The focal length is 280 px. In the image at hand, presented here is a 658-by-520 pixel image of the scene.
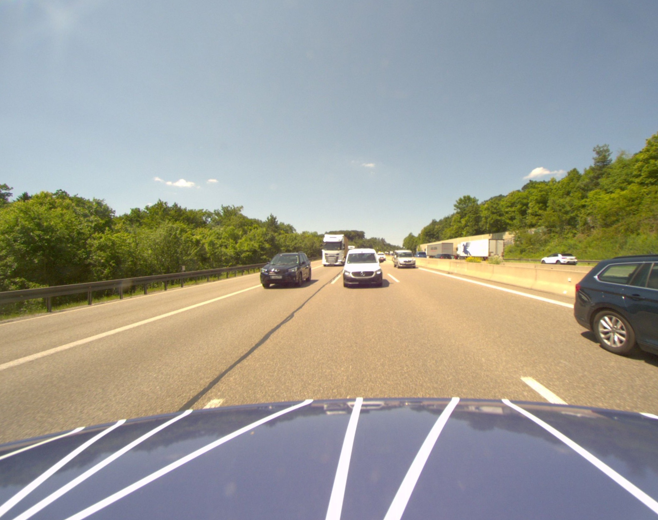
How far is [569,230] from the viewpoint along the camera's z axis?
45218mm

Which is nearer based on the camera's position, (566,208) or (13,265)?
(13,265)

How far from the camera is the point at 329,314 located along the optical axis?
7995 mm

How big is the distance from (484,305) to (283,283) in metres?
8.50

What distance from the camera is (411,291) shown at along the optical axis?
11.8 m

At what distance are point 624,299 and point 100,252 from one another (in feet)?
84.5

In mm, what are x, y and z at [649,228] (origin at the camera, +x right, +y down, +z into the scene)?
(41134, -3948, 31969)

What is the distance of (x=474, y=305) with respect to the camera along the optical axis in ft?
26.9

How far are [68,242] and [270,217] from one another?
47044mm

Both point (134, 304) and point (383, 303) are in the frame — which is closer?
point (383, 303)

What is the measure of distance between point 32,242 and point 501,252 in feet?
166

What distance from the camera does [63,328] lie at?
801cm

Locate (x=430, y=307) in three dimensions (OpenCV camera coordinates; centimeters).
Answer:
(311, 142, 829)

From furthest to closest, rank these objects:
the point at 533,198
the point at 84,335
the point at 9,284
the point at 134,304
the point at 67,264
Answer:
the point at 533,198, the point at 67,264, the point at 9,284, the point at 134,304, the point at 84,335

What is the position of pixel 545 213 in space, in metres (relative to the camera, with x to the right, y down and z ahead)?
(41.54, -8.91, 49.89)

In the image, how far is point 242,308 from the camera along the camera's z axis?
30.9ft

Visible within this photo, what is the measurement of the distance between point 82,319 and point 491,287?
573 inches

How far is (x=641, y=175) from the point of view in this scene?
36.9m

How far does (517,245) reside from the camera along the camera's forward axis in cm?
5563

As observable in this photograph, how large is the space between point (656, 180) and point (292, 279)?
5901 cm

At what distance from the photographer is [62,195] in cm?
5024

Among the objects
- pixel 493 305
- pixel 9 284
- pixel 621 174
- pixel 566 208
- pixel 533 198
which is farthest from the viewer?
pixel 533 198

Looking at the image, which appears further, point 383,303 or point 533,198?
point 533,198
